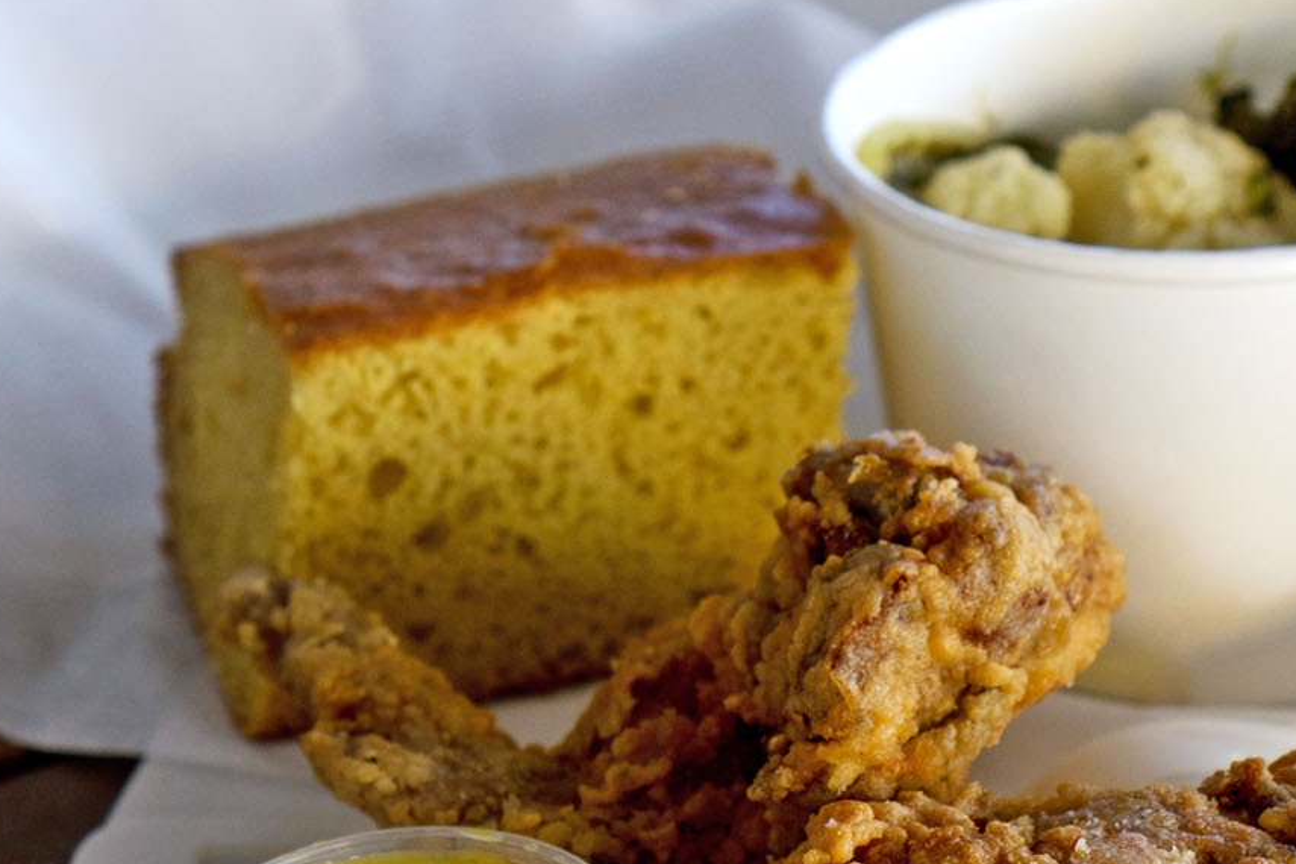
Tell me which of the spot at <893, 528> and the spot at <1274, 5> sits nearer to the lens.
spot at <893, 528>

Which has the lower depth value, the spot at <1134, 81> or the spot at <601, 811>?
spot at <601, 811>

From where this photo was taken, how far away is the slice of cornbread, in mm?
610

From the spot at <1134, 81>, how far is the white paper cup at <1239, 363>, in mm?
88

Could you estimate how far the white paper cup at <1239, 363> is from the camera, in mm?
569

